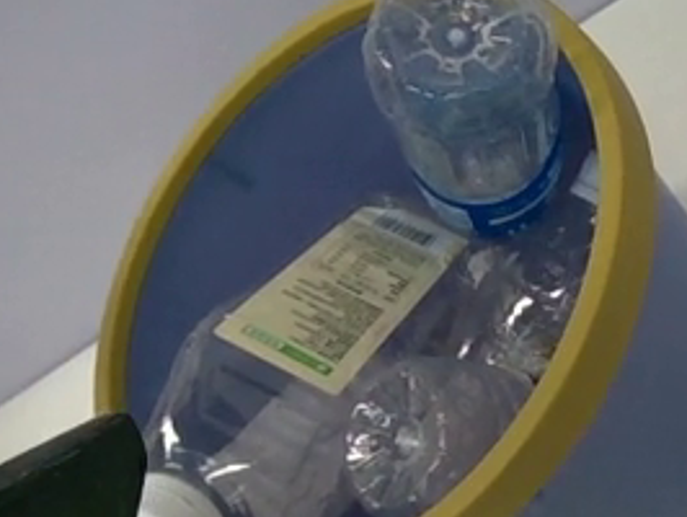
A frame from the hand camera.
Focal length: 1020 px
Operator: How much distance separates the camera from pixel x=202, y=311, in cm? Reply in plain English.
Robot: The z-distance from the camera to pixel x=202, y=311 is 46.7 cm.
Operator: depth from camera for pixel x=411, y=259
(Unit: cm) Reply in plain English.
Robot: In this image, the depth of pixel x=411, y=259 is roughly 40.5 cm.
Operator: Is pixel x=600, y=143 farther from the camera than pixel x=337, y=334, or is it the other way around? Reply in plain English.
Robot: Looking at pixel x=600, y=143 and pixel x=337, y=334, the one further back is pixel x=337, y=334.
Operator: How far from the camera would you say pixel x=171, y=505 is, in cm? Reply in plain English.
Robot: Looking through the camera, pixel x=171, y=505 is about 31.8 cm away.
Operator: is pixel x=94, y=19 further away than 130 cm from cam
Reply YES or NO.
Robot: NO
